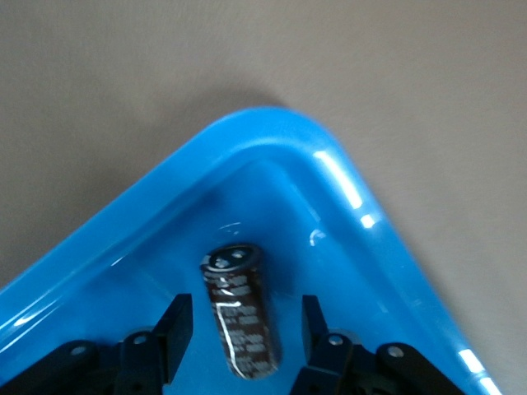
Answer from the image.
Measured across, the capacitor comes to 2 cm.
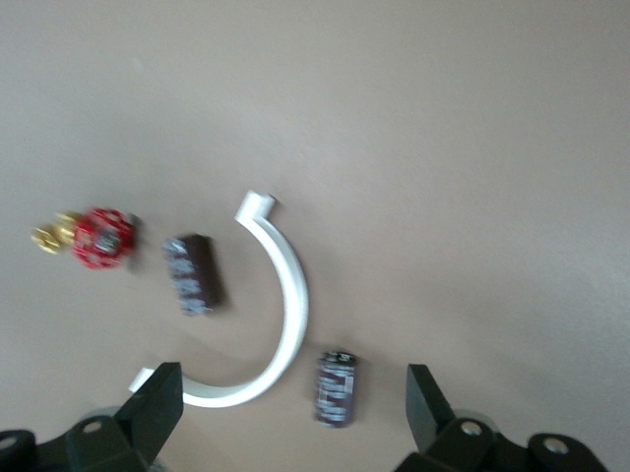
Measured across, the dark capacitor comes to 3 cm.
